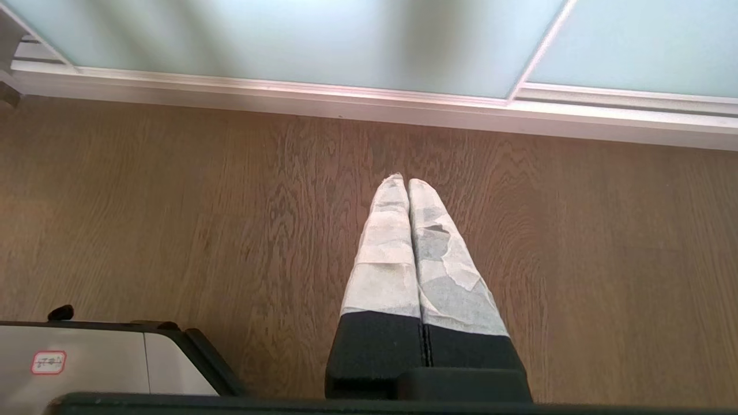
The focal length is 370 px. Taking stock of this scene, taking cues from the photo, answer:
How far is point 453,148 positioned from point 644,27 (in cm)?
33.9

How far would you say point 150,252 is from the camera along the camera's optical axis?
2.187ft

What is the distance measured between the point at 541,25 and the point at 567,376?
557 mm

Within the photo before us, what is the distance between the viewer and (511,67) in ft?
1.92

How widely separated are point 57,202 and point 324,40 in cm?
58.7

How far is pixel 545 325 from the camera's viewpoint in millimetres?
645

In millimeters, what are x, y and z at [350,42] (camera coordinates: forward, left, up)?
(574, 32, 258)

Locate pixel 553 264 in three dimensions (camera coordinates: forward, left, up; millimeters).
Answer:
(674, -332, -102)

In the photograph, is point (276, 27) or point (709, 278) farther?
point (709, 278)

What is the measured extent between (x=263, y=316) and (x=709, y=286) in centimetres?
80.7

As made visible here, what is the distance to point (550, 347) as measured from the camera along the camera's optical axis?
635 mm

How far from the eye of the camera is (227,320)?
0.64 meters

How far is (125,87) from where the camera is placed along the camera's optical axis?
715 mm

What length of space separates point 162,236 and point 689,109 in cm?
97.3

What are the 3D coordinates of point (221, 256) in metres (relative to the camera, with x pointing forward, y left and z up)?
(0.667, 0.270, -0.087)

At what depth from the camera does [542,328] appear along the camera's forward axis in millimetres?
644

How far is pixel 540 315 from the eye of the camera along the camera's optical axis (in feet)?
2.13

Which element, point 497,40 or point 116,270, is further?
point 116,270

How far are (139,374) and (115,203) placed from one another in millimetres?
437

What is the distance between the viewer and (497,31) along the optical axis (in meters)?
0.52
